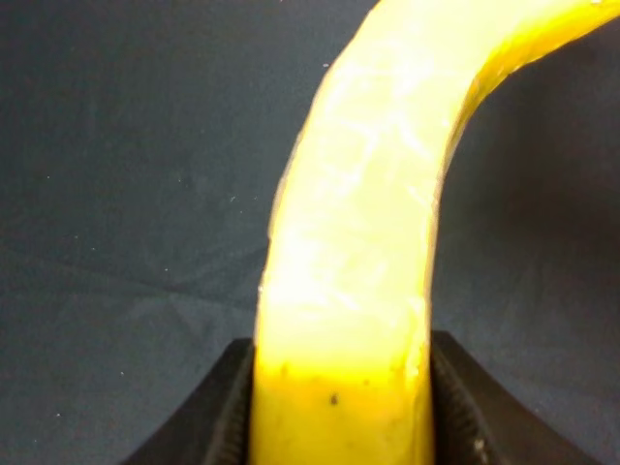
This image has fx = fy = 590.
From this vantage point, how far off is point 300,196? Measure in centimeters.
That's 9.8 centimeters.
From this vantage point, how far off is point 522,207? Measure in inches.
13.5 inches or so.
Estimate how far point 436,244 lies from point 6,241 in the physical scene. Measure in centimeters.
26.7 centimeters or so.
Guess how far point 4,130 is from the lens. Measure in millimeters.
Its depth is about 391 millimeters.
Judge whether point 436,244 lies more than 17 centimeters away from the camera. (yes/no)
Yes
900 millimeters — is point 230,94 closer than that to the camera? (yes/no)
Yes
